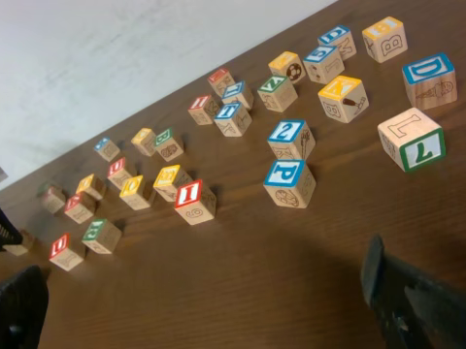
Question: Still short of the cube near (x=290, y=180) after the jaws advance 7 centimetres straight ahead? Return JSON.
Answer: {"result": true}

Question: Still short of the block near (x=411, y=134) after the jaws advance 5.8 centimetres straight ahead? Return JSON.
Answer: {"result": true}

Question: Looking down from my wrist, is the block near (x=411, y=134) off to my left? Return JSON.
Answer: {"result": false}

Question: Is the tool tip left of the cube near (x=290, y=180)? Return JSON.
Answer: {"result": true}

